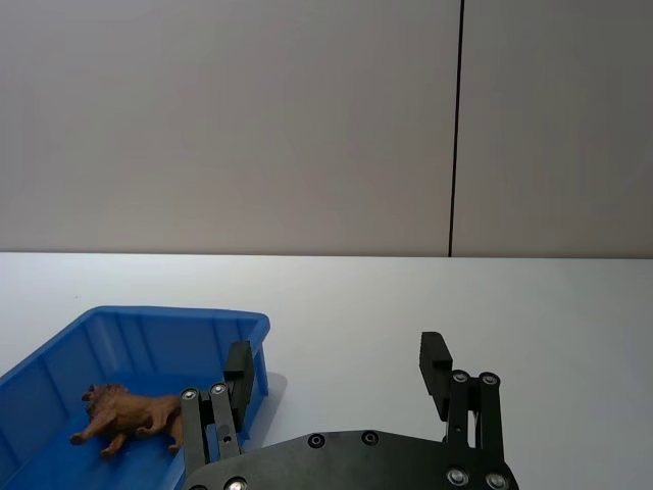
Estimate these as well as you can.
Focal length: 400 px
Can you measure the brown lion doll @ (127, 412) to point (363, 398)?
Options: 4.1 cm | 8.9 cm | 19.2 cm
19.2 cm

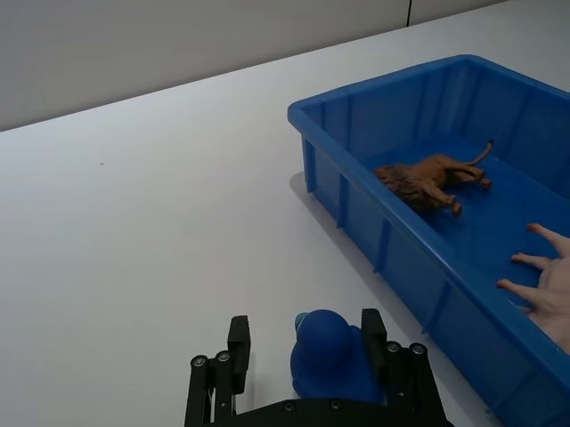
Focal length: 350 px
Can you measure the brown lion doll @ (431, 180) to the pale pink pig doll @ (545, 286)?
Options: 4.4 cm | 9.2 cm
9.2 cm

